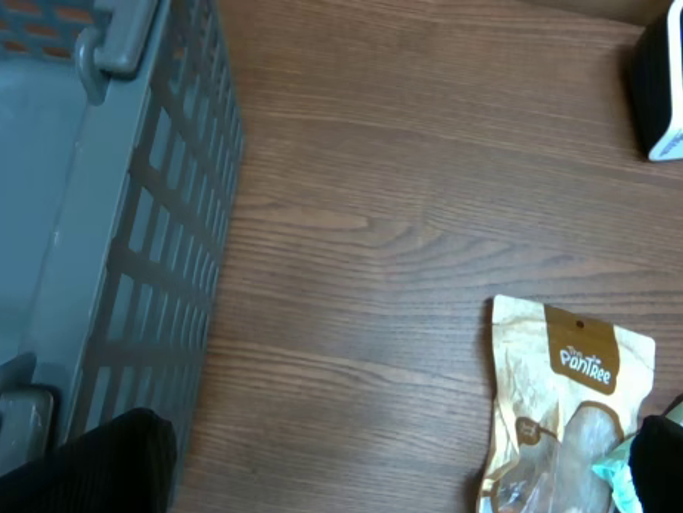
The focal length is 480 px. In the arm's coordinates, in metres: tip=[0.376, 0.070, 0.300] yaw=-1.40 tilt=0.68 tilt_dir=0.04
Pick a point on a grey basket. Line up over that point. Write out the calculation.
Grey basket: pixel (141, 123)
Where the gripper would land: (358, 390)
Gap right in the image ≈ -0.079 m
Gap up in the image ≈ 0.092 m
Image right, in the arm's axes = (cos(yaw), sin(yaw)) = (cos(-1.40), sin(-1.40)) = (0.170, -0.985)
Image up, in the arm's axes = (-sin(yaw), cos(yaw)) = (0.985, 0.170)
Move = gap right × image right + gap up × image up = -0.079 × (0.170, -0.985) + 0.092 × (0.985, 0.170) = (0.077, 0.093) m
Target = tip + move = (0.376, 0.070) + (0.077, 0.093) = (0.453, 0.163) m
Distance to move = √(0.077² + 0.093²) = 0.121 m
Lined up before moving (within 0.02 m)? 0.121 ≥ 0.02, so no
